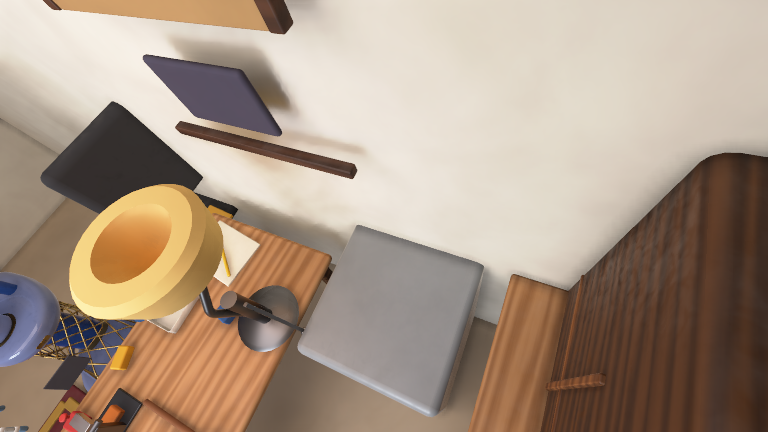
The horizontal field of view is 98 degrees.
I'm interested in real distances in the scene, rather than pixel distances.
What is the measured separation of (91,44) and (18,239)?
295.6 centimetres

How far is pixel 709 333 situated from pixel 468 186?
49.1 centimetres

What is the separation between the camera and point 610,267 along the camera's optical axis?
29.40 inches

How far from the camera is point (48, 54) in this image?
3.677ft

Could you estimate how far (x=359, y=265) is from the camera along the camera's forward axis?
1.258m

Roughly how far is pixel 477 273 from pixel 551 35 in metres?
0.861

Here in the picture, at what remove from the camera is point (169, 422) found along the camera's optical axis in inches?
47.88

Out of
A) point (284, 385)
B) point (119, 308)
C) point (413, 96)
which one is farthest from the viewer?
point (284, 385)

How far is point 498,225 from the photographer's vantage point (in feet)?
2.944

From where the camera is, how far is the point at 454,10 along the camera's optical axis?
44.8 centimetres

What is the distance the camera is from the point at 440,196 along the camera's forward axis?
88.8 cm

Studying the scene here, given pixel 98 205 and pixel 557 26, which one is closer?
pixel 557 26

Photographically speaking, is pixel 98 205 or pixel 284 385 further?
pixel 284 385

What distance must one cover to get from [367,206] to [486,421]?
728 millimetres

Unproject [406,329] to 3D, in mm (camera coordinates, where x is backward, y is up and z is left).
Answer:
(-1118, -376, -75)

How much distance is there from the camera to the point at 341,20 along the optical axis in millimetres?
534

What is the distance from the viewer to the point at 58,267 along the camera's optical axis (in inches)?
103.97

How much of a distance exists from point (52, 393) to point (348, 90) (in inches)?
113.15

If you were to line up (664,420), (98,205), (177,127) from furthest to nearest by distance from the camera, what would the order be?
(98,205), (177,127), (664,420)

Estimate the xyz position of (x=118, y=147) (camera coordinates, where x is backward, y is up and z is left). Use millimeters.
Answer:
(-1280, 260, 1006)

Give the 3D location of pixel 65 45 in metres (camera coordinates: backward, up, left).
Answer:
(-1.011, 0.510, 0.953)

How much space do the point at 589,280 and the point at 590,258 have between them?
0.066 metres

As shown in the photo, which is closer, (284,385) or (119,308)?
(119,308)
